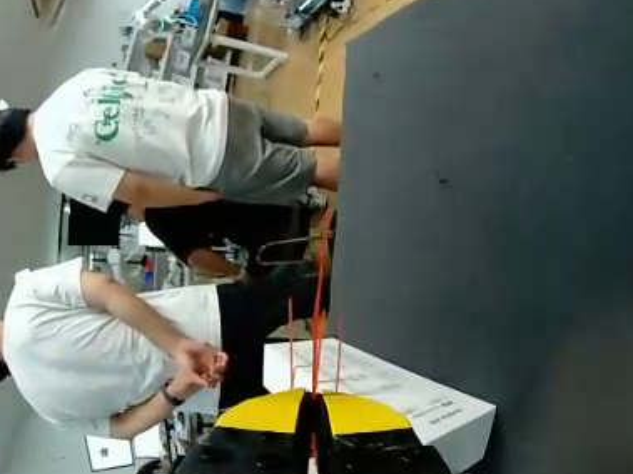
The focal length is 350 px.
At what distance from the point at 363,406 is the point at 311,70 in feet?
8.40

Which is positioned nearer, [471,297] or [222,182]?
[471,297]

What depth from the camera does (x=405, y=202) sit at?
40.0 cm

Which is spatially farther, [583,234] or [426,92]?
[426,92]

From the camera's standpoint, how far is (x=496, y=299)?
0.935 feet

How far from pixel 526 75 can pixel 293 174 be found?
97.5cm

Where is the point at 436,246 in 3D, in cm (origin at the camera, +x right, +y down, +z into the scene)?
(12.6, 0.9, 35.4)

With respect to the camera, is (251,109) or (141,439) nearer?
(251,109)

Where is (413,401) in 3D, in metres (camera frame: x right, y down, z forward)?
(0.088, 0.149, 0.287)

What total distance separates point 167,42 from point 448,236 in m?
4.35

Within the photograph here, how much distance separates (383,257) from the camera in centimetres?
42.5

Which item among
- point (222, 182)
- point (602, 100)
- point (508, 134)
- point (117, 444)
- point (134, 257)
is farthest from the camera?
point (134, 257)

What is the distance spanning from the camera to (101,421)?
0.76 m

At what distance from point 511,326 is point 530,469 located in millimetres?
139

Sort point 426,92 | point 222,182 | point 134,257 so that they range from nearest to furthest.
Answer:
point 426,92, point 222,182, point 134,257

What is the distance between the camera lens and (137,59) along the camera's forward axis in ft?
11.82

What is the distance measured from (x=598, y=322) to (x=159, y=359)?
88.9 cm

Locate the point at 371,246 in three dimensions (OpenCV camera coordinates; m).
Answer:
(0.071, 0.012, 0.449)

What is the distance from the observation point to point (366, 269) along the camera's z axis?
1.486ft

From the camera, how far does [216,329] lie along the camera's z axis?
0.87 meters

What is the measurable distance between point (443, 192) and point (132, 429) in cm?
97.8

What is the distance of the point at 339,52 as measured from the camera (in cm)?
201.8

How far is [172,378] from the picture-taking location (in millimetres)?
818
